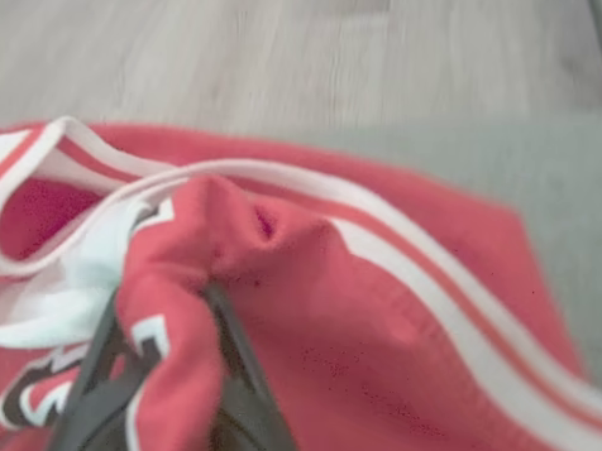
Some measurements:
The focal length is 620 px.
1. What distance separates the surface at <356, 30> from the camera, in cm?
107.2 cm from the camera.
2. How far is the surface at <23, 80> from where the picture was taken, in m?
1.117 m.
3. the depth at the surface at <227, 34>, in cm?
Roughly 112.1 cm from the viewpoint.
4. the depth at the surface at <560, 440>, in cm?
Somewhere near 13.0 cm.
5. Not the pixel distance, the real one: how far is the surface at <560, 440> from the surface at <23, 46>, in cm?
Best guess: 131.7 cm.
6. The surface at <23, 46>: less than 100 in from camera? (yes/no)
yes
